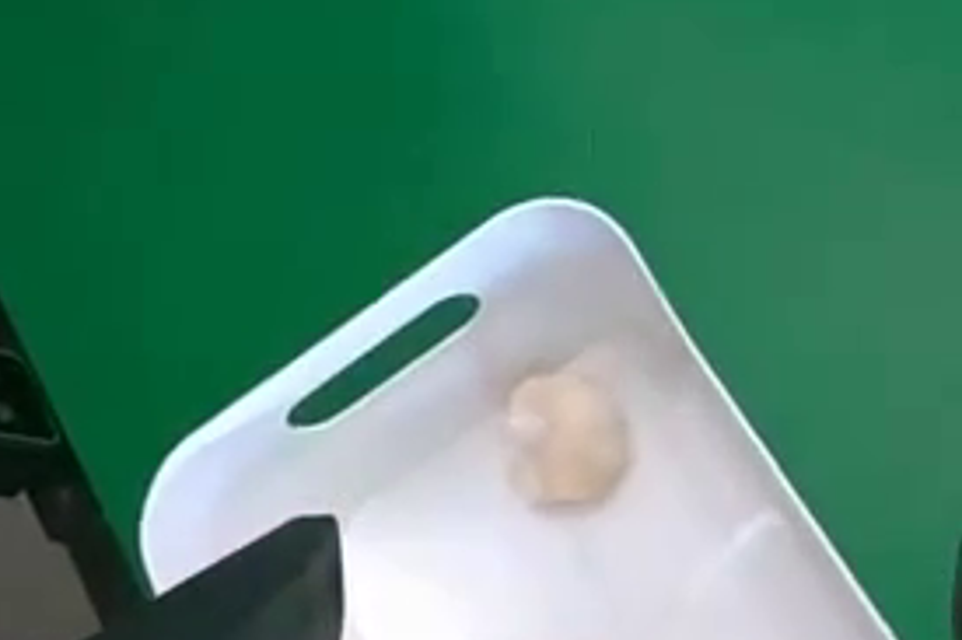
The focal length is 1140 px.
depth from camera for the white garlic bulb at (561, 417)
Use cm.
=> 31.8 centimeters
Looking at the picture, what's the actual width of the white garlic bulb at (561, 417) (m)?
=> 0.034 meters
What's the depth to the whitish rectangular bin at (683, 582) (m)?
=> 0.309 meters
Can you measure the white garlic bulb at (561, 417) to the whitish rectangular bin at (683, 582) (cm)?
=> 5.6 centimeters
